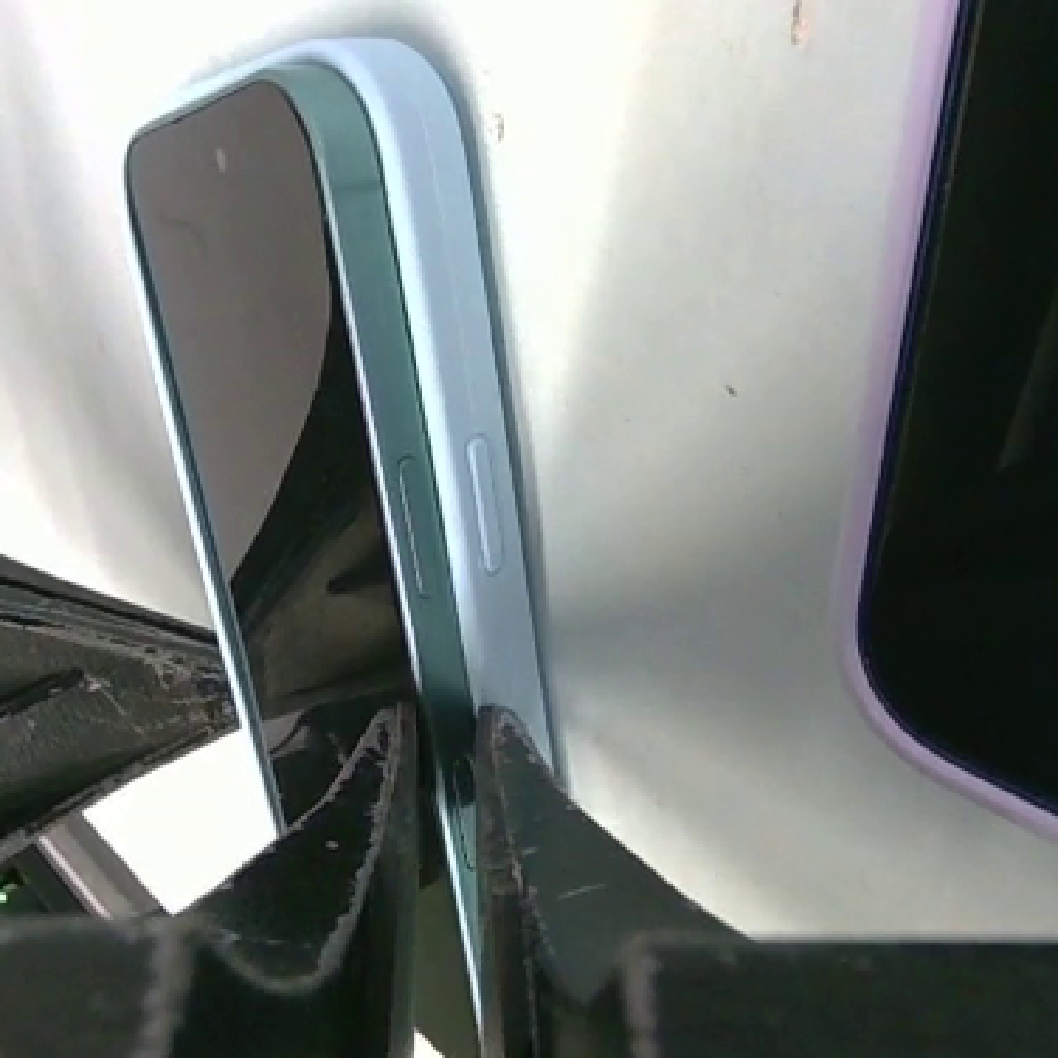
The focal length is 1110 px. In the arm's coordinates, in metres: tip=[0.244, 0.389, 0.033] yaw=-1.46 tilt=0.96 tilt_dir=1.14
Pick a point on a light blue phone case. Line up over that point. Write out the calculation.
Light blue phone case: at (460, 350)
Spot straight below the gripper: (448, 733)
Error right in the image ≈ -0.003 m
Error up in the image ≈ 0.051 m
Image right, in the arm's axes = (cos(yaw), sin(yaw)) = (cos(-1.46), sin(-1.46)) = (0.111, -0.994)
Image up, in the arm's axes = (-sin(yaw), cos(yaw)) = (0.994, 0.111)
Move = error right × image right + error up × image up = -0.003 × (0.111, -0.994) + 0.051 × (0.994, 0.111) = (0.050, 0.009) m
New position = tip + move = (0.244, 0.389) + (0.050, 0.009) = (0.294, 0.398) m
Length of the move = √(0.050² + 0.009²) = 0.051 m
Lined up before the move (within 0.02 m)? 0.051 ≥ 0.02, so no
